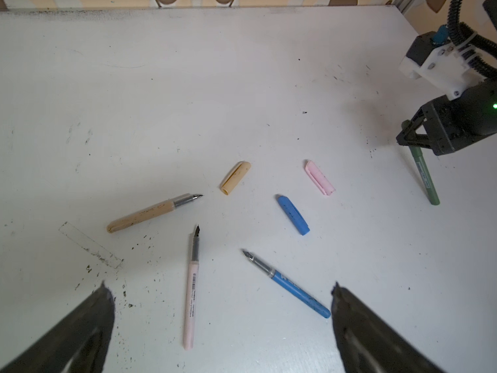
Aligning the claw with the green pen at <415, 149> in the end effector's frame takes 31.7 cm right and 3.9 cm down.
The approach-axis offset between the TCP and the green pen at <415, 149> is 27.3 cm.
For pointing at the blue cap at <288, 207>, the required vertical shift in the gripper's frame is down.
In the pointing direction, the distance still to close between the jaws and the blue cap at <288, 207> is 19.6 cm.
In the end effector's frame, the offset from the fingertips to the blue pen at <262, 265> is 5.0 cm right, 13.1 cm down and 13.8 cm forward.
